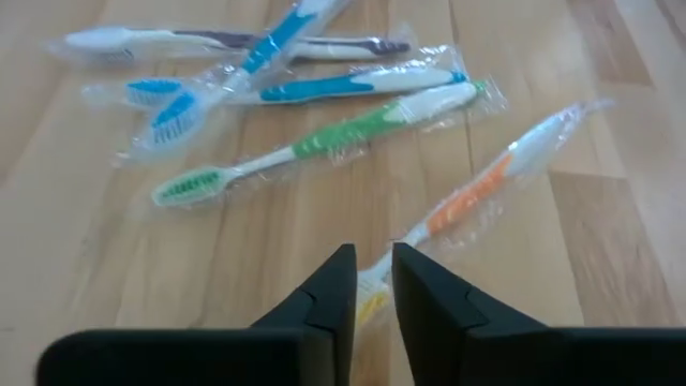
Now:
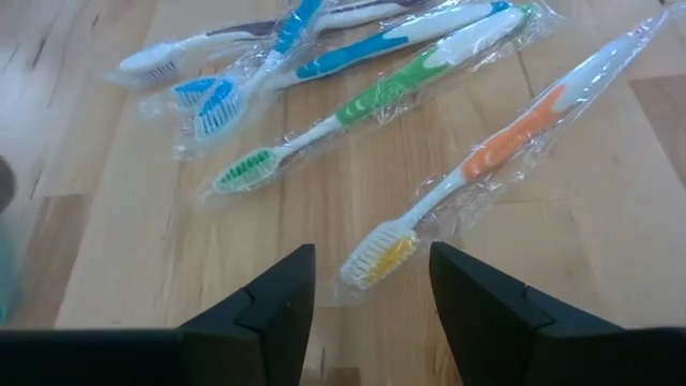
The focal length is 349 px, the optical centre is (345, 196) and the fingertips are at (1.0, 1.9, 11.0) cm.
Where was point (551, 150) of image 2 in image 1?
[498, 218]
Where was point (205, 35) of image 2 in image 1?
[171, 33]
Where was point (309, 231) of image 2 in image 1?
[246, 260]
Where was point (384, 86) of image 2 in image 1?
[343, 129]
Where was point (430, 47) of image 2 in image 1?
[391, 101]
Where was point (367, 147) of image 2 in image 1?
[316, 186]
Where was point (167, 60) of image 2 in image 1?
[123, 47]
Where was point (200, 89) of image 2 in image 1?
[157, 91]
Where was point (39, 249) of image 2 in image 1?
out of view
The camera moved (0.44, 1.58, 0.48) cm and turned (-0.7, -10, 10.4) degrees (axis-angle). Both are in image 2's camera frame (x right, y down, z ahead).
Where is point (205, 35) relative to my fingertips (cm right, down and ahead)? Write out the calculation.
In image 1: (171, 33)
Lens distortion: small
With the camera's turn undone = (171, 33) rotated by (0.7, 10, -10.4) degrees = (216, 67)
Parallax in y = 67 - 35 = 32 px
Pixels from centre = 67 - 196 = -129 px
Depth = (focal length × move down - pixels from centre × move ahead) / parallax = (349 × 1.58 - (-129) × 0.48) / 32 = (551.42 - (-61.92)) / 32 = 613.34 / 32 = 19.2 cm
Right of the camera = (x - centre x) × depth / focal length = (205 - 345) × 19.2 / 349 = -7.7 cm
Down from the camera = (y - centre y) × depth / focal length = (35 - 196) × 19.2 / 349 = -8.9 cm
From the fingertips = (right, down, depth) - fingertips = (-7.7, -8.9, 19.2) - (1.0, 1.9, 11.0) = (-8.7, -10.8, 8.2) cm
Between the fingers? no
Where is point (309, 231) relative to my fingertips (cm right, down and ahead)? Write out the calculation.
In image 1: (246, 260)
Lens distortion: small
With the camera's turn undone = (246, 260) rotated by (0.7, 10, -10.4) degrees = (321, 265)
Parallax in y = 265 - 231 = 34 px
Pixels from centre = 265 - 196 = 69 px
Depth = (focal length × move down - pixels from centre × move ahead) / parallax = (349 × 1.58 - 69 × 0.48) / 34 = (551.42 - 33.12) / 34 = 518.3 / 34 = 15.2 cm
Right of the camera = (x - centre x) × depth / focal length = (309 - 345) × 15.2 / 349 = -1.6 cm
Down from the camera = (y - centre y) × depth / focal length = (231 - 196) × 15.2 / 349 = 1.5 cm
From the fingertips = (right, down, depth) - fingertips = (-1.6, 1.5, 15.2) - (1.0, 1.9, 11.0) = (-2.6, -0.4, 4.2) cm
Between the fingers? no
